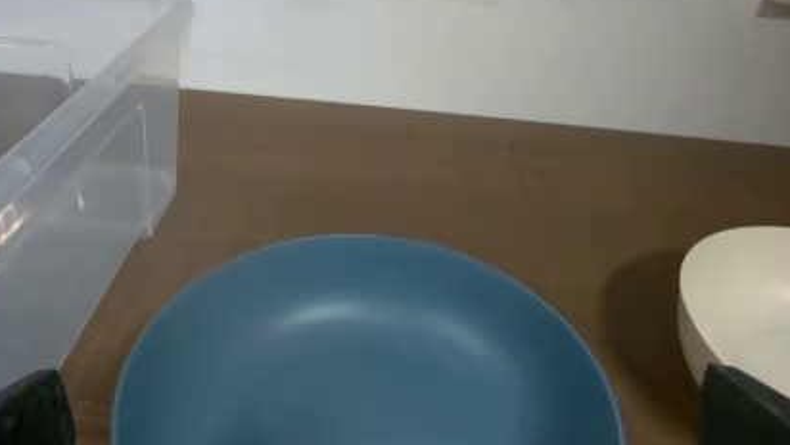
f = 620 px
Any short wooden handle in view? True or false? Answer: False.
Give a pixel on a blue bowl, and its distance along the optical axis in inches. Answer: (367, 390), 12 in
